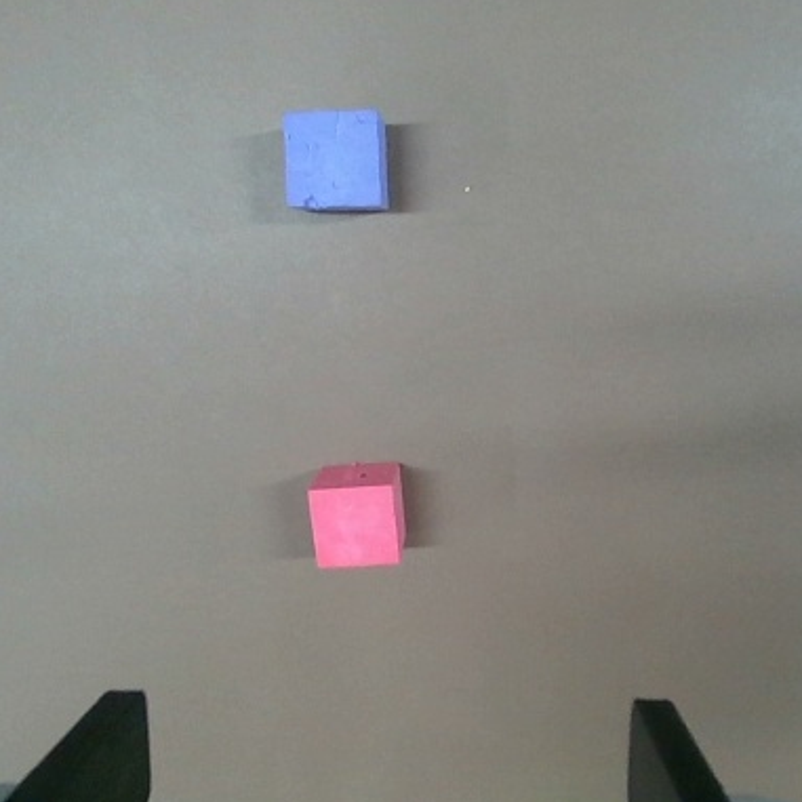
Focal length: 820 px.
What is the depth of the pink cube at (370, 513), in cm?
58.3
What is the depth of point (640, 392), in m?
0.609
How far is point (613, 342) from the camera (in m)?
0.601
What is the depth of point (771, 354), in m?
0.600
